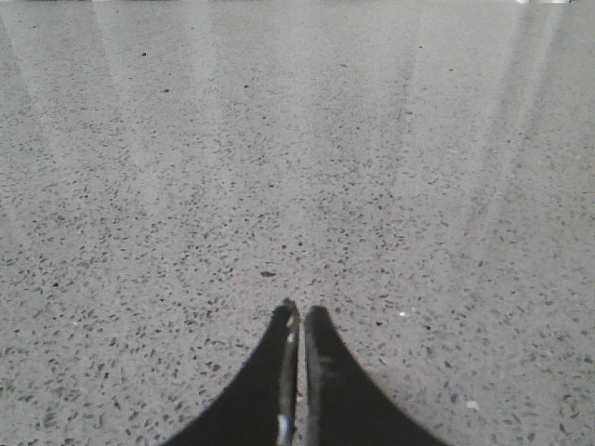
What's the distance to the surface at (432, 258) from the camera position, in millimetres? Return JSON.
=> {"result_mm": 199}
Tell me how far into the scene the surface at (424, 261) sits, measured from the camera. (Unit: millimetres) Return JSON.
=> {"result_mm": 197}
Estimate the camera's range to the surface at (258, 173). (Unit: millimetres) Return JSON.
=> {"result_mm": 254}
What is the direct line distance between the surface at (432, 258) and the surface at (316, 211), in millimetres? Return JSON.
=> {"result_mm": 60}
